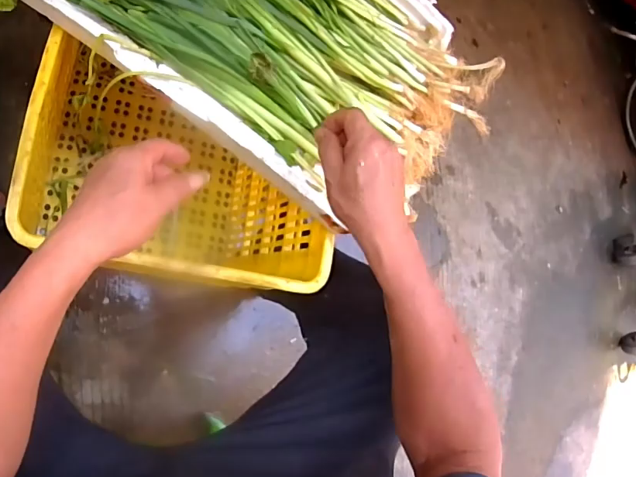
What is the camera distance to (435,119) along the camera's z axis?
0.65 m

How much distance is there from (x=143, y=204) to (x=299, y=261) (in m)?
0.36

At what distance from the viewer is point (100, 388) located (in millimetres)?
798

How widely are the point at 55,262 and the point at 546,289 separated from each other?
1.74m

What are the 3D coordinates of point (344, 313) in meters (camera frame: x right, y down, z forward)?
(0.039, 0.103, 0.660)

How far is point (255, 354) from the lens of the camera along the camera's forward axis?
3.215ft

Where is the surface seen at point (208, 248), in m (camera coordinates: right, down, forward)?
(-0.213, 0.018, 0.906)

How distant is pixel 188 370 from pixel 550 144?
1602 mm

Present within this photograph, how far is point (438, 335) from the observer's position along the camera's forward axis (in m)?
0.41

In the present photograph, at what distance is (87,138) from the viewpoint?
31.86 inches

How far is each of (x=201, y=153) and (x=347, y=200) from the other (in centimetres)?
58.0

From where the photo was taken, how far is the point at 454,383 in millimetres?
411

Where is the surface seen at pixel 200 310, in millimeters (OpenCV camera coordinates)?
(-235, 144, 925)

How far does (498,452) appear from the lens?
395 mm

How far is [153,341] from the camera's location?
0.86 m

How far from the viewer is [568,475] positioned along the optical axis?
1762mm
